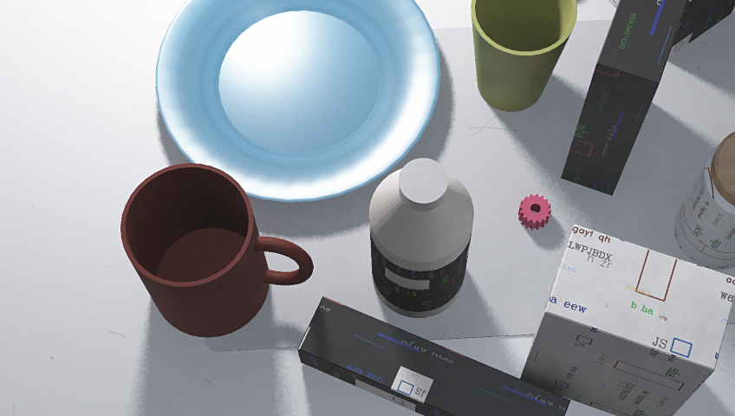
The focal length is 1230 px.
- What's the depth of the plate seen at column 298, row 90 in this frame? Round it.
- 96 centimetres
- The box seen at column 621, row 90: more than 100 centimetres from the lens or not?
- no
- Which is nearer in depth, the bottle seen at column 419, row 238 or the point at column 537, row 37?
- the bottle seen at column 419, row 238
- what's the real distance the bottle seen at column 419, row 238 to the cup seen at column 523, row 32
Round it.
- 25 centimetres
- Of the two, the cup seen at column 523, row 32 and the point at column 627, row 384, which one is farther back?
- the cup seen at column 523, row 32
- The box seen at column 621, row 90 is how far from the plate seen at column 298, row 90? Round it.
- 28 centimetres
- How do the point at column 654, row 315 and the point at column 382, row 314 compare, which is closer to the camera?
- the point at column 654, row 315
